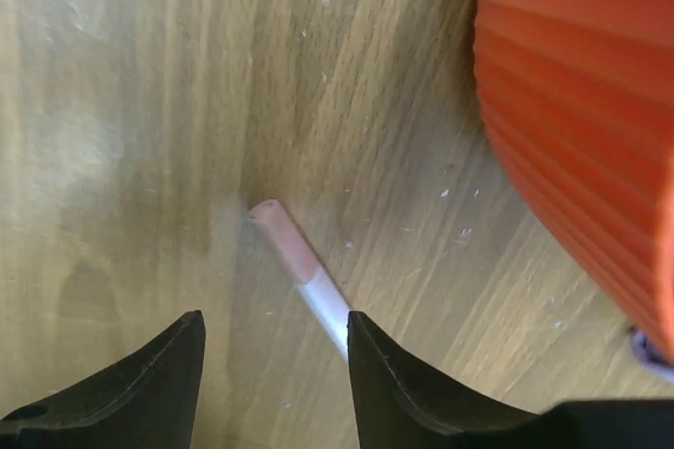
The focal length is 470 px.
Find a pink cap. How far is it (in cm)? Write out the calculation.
Position in the image: (296, 261)
Endpoints: (276, 248), (299, 231)
Span in the image = √((299 − 276)² + (248 − 231)²) = 29 px
Actual span ≈ 1.1 cm
Distance = focal length × actual span ÷ span in the image = 470 × 1.1 ÷ 29 = 17.8 cm
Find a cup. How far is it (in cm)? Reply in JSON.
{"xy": [590, 124], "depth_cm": 7.2}
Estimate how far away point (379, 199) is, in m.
0.163
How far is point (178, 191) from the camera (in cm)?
15.7
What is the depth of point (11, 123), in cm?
14.2
